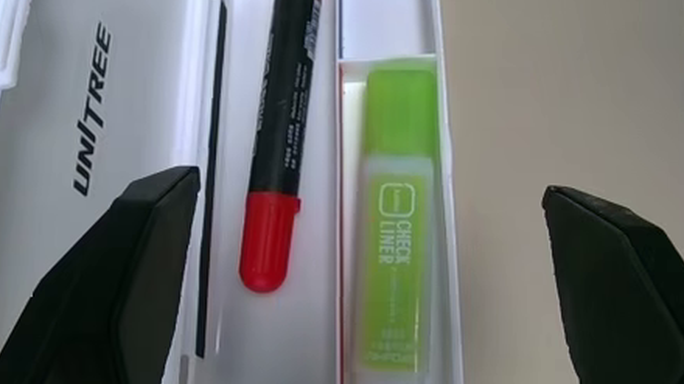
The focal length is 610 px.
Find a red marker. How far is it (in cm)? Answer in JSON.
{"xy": [274, 134], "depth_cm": 21.6}
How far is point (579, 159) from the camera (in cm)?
21.1
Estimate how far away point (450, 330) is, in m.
0.195
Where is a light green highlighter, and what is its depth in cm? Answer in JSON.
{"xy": [394, 221], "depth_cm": 20.4}
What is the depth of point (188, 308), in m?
0.201
